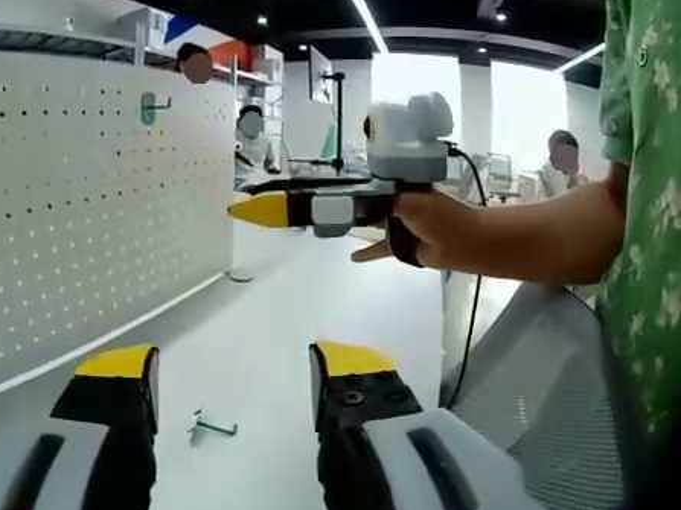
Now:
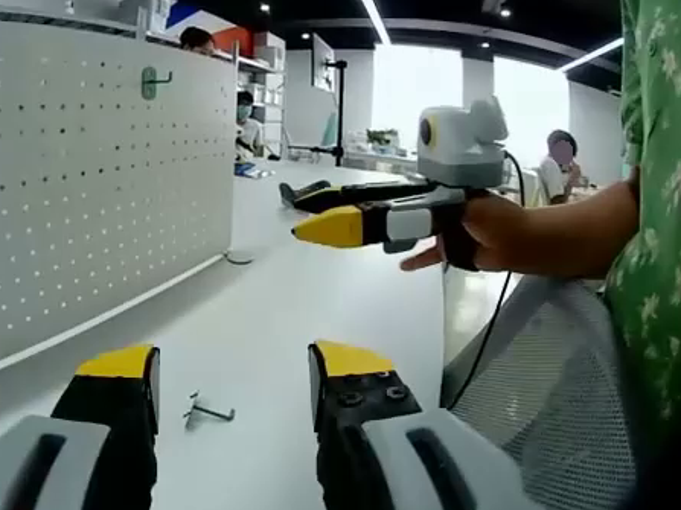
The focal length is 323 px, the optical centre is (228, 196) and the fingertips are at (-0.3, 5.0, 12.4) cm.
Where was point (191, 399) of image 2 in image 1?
[195, 416]
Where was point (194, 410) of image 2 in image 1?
[198, 426]
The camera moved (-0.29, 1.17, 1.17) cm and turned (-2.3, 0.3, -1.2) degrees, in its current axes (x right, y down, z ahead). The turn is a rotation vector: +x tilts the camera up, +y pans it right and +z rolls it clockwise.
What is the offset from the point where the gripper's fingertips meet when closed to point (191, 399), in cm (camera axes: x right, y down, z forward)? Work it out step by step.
In image 1: (195, 416)
Lens distortion: too large to triangulate
Estimated depth ~ 27.7 cm
Right of the camera ~ -3.8 cm
Down from the camera ~ 20.4 cm
Offset = (right, down, depth) - fingertips = (-3.8, 20.4, 27.7) - (-0.3, 5.0, 12.4) = (-3.5, 15.4, 15.3) cm
Between the fingers? no
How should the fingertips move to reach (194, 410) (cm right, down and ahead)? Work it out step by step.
In image 1: (198, 426)
Lens distortion: too large to triangulate
Estimated depth ~ 26.4 cm
Right of the camera ~ -3.4 cm
Down from the camera ~ 20.9 cm
Offset = (right, down, depth) - fingertips = (-3.4, 20.9, 26.4) - (-0.3, 5.0, 12.4) = (-3.1, 15.9, 14.0) cm
Between the fingers? no
